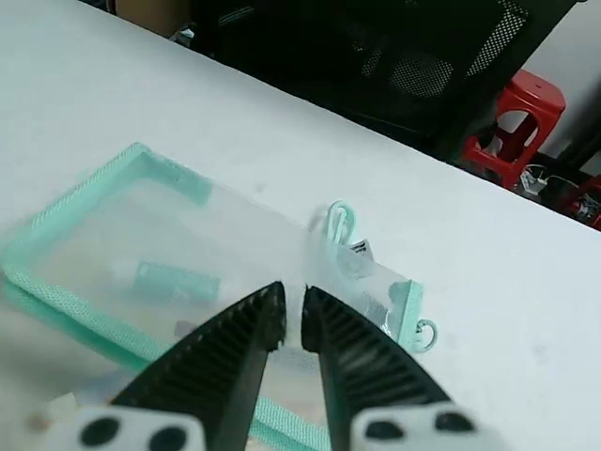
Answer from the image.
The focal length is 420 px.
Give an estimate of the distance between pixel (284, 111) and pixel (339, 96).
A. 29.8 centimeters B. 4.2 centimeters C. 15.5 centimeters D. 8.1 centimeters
C.
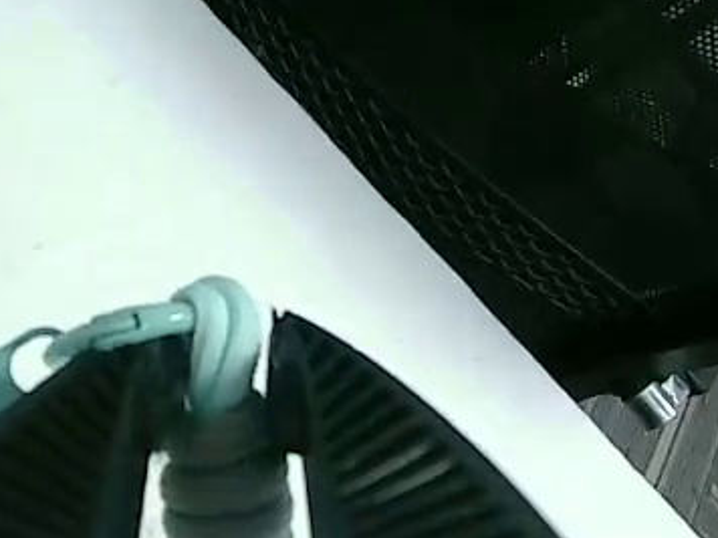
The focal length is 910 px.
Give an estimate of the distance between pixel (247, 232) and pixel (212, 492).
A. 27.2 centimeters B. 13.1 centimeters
A.
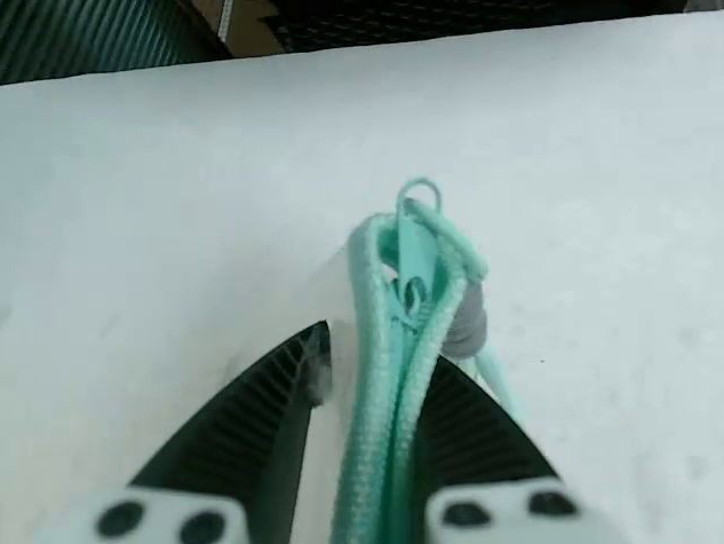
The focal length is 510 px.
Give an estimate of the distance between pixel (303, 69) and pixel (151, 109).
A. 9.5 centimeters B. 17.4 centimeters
A.
